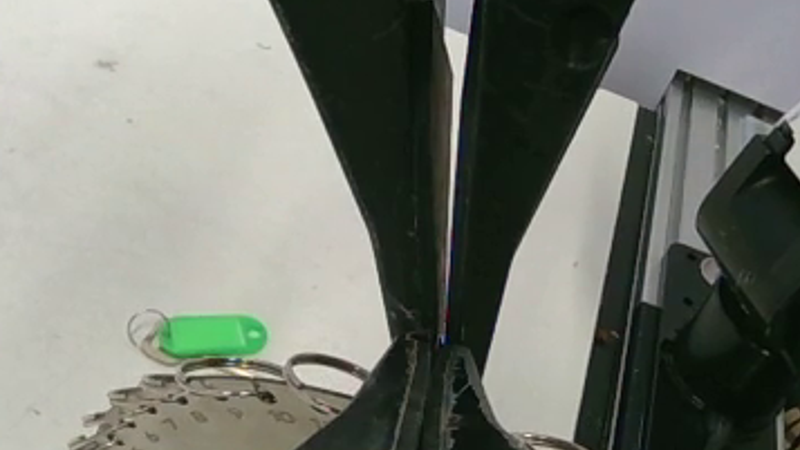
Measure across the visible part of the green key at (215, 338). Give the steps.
Physical size ≈ 4.8 cm
Edges: (160, 338), (267, 338)
Apparent size = 267 - 160 = 107 px
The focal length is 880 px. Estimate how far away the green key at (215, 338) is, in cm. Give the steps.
Depth = focal length · physical size / apparent size = 880 · 4.8 / 107 = 39.5 cm
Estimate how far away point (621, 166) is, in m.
0.596
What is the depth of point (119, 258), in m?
0.422
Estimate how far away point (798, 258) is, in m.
0.352
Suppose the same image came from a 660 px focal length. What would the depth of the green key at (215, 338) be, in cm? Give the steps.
Depth = focal length · physical size / apparent size = 660 · 4.8 / 107 = 29.6 cm
